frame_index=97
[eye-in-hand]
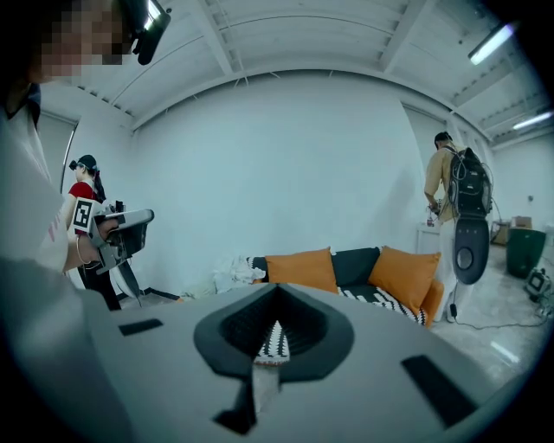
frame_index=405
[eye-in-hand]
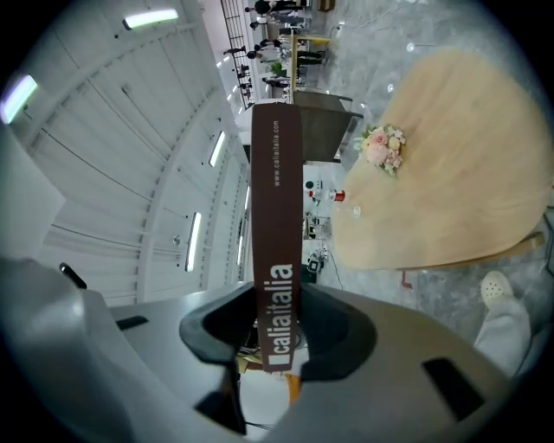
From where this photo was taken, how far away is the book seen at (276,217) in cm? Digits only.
8.3
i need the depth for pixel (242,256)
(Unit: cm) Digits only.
473.7
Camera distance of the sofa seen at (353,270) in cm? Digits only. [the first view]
94.4
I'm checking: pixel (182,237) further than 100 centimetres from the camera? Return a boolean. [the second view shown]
true
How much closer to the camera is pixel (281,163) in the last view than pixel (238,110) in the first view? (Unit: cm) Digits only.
100.3
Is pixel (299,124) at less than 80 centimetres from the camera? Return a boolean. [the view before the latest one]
false
